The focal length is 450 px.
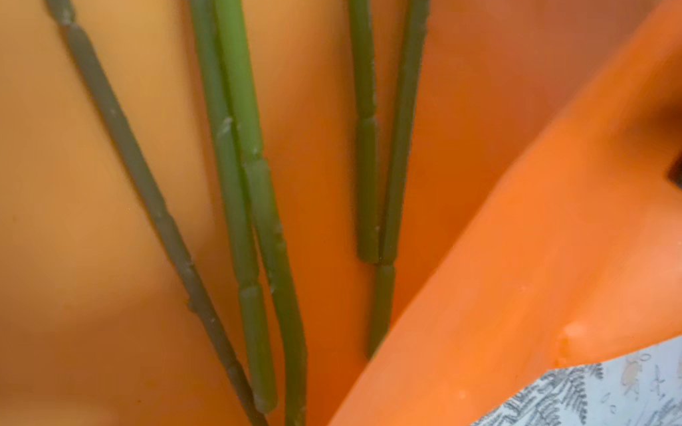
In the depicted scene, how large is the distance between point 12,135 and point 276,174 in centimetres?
5.5

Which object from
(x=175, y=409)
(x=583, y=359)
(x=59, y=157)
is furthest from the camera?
(x=583, y=359)

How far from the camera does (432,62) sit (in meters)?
0.130

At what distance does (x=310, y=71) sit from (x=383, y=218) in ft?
0.139

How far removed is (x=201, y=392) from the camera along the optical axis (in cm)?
10.4

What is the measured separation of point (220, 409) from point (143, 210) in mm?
52

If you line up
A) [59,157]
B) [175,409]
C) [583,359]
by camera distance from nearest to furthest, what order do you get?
1. [59,157]
2. [175,409]
3. [583,359]

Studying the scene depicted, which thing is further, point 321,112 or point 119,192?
point 321,112

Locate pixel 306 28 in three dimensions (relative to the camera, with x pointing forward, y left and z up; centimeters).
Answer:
(10.7, 0.9, 3.9)

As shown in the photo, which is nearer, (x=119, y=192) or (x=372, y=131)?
(x=119, y=192)

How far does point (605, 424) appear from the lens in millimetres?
232

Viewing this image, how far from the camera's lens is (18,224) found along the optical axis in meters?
0.077

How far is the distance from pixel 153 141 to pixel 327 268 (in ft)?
0.179

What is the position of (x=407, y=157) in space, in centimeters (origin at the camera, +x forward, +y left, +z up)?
(12.8, -1.7, 1.3)

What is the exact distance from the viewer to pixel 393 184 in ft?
0.415

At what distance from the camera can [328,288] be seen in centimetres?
12.2

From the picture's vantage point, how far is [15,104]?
7.5 centimetres

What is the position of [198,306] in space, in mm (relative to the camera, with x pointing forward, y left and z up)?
(100, 34, -21)

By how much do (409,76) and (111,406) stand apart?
0.106 m

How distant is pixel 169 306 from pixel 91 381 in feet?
0.074

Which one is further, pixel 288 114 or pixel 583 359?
pixel 583 359

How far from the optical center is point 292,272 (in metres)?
0.114

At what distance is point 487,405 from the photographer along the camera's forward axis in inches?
6.69
